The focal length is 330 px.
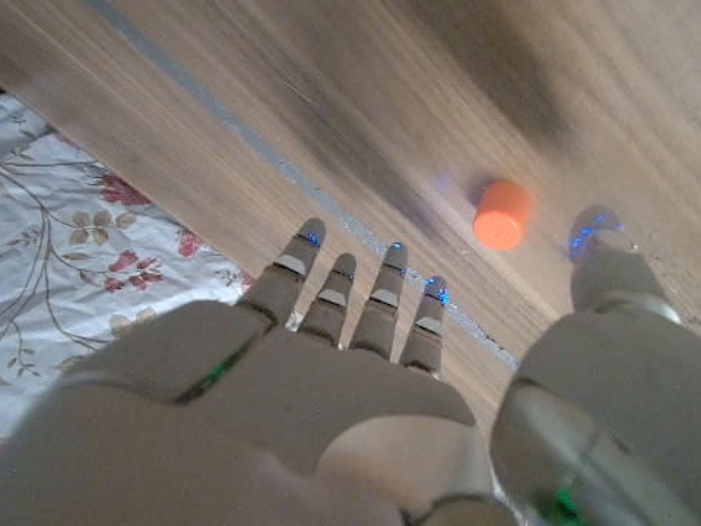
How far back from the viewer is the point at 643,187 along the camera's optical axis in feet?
0.437

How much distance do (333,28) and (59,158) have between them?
1.463 ft

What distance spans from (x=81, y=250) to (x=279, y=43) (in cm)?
37.5

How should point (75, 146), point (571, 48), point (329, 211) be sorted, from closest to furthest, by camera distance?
point (571, 48) < point (329, 211) < point (75, 146)

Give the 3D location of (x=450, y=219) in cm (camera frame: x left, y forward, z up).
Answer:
(-6.6, 20.8, 2.6)

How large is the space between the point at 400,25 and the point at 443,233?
11.5 centimetres

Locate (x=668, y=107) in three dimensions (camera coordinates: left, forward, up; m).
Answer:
(-0.121, 0.111, 0.055)

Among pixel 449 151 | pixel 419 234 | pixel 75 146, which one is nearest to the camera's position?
pixel 449 151

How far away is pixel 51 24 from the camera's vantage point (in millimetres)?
285

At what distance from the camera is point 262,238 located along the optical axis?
1.212 feet

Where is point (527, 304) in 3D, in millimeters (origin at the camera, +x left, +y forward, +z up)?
(-131, 224, -28)

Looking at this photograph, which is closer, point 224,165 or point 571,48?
point 571,48

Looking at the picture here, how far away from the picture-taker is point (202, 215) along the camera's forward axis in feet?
1.322

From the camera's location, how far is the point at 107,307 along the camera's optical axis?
1.374ft

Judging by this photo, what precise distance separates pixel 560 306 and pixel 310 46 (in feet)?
0.699

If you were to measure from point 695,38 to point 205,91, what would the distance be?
26.3cm

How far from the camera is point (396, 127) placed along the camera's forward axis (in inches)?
7.19

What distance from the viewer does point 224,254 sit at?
468mm

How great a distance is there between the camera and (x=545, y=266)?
7.58 inches

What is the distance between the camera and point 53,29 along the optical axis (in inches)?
11.42

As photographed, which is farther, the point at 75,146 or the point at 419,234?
the point at 75,146

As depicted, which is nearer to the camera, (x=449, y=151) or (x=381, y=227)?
(x=449, y=151)

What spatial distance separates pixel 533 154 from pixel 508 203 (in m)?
0.024
